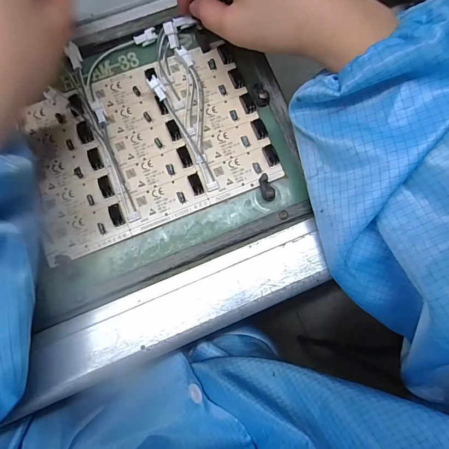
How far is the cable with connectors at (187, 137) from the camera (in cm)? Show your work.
Edges: (151, 76), (214, 189)
True span ≈ 10.3 cm
Apparent span = sqrt((214 - 151)^2 + (189 - 76)^2) = 129 px
Focal length ≈ 340 px
Distance = focal length * true span / apparent span = 340 * 10.3 / 129 = 27.1 cm
